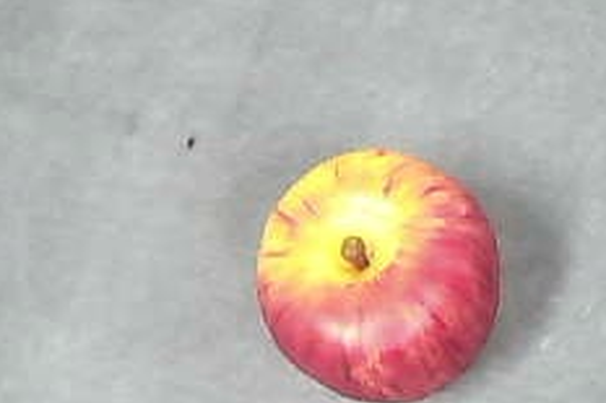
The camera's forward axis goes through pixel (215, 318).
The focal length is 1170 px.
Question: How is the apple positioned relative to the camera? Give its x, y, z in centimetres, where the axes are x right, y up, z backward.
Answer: (4.6, 1.9, -33.2)

